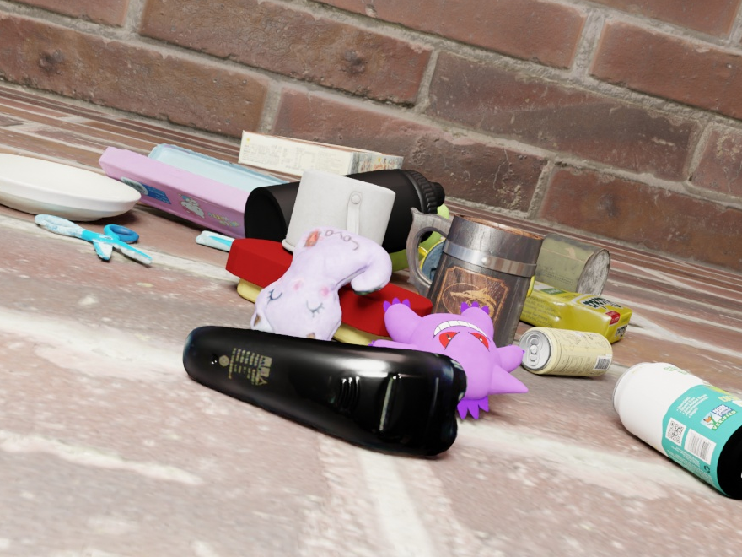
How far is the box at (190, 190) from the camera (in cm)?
85.3
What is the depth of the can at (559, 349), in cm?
65.1
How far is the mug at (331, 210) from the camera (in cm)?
63.8
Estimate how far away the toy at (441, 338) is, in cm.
50.0
